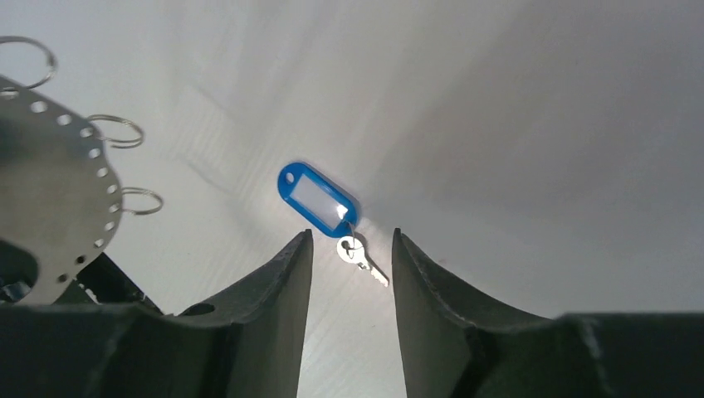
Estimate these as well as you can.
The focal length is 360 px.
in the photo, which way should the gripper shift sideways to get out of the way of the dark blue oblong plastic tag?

right

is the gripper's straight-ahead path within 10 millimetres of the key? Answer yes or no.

no

